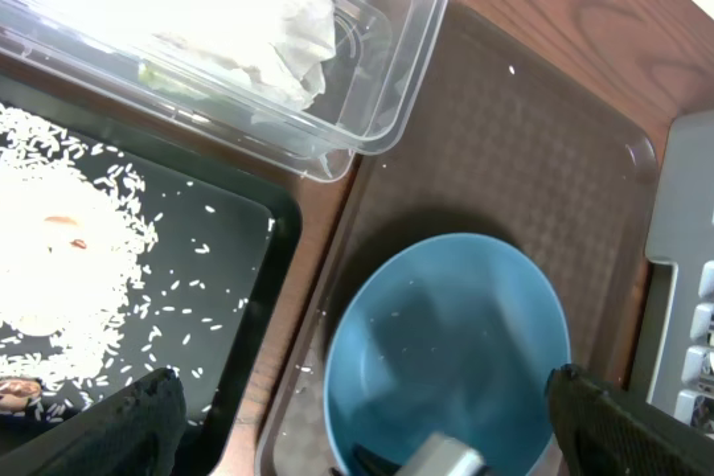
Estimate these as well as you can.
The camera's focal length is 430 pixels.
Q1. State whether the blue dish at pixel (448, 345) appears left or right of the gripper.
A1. Right

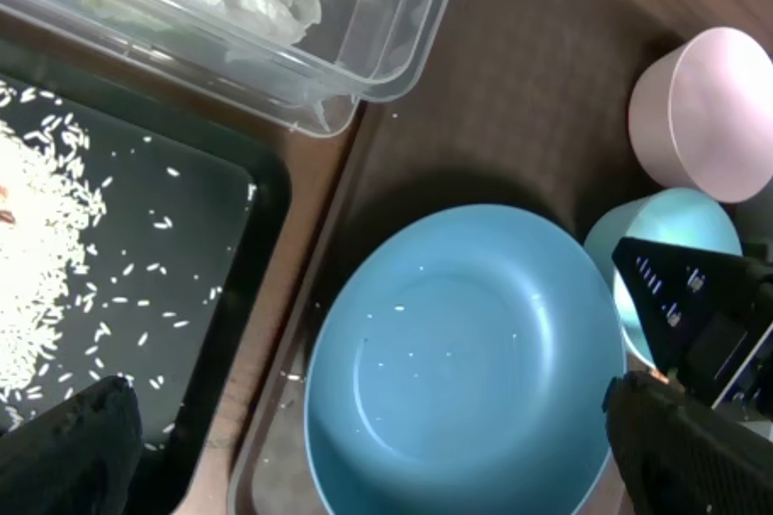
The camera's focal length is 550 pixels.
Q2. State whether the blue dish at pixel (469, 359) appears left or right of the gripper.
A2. Right

